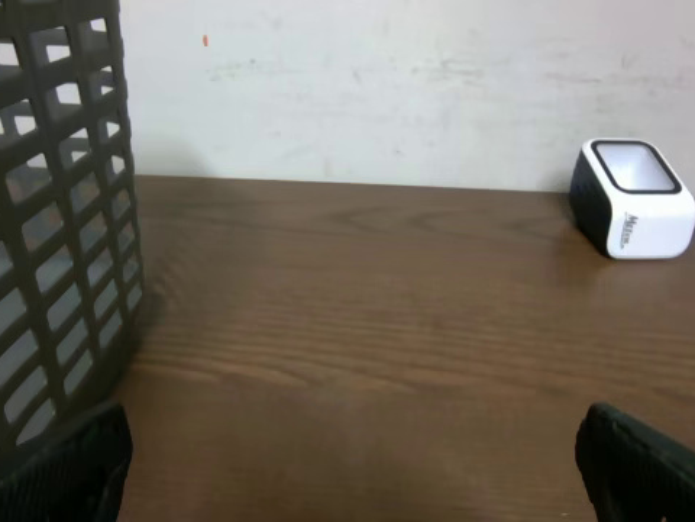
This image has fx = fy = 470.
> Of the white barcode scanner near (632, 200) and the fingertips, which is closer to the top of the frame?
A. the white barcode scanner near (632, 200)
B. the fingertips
A
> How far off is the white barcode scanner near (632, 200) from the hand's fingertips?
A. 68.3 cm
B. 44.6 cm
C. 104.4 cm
B
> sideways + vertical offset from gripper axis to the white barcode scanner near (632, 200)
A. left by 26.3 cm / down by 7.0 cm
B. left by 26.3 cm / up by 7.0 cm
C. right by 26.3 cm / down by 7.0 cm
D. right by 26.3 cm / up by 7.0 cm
C
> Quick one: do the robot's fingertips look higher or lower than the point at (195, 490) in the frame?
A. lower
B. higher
B
